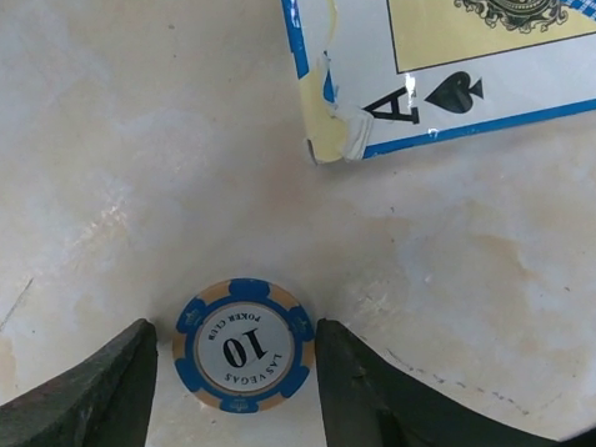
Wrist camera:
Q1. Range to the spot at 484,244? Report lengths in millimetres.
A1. 154 mm.

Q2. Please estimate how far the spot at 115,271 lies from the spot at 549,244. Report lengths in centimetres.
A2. 12 cm.

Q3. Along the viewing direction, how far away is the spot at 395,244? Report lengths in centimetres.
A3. 15 cm.

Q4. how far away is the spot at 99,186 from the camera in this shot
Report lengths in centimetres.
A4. 14 cm.

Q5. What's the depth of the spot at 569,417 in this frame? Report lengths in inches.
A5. 7 in.

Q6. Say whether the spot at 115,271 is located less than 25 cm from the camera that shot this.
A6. Yes.

